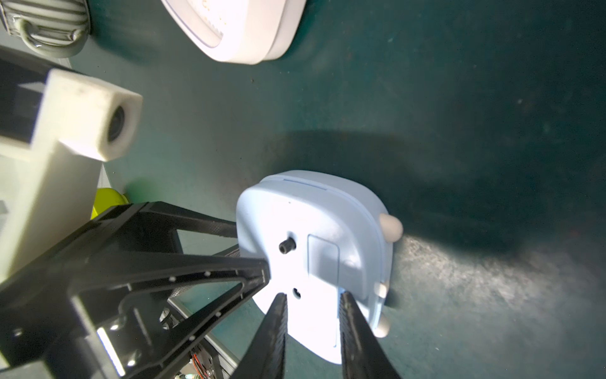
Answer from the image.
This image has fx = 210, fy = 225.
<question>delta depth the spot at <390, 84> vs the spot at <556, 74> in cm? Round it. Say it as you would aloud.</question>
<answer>three centimetres</answer>
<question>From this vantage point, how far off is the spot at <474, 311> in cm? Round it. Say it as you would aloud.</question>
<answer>ten centimetres</answer>
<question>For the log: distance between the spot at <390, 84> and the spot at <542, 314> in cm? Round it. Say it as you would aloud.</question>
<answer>eleven centimetres</answer>
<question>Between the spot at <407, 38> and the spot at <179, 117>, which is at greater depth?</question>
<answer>the spot at <179, 117></answer>
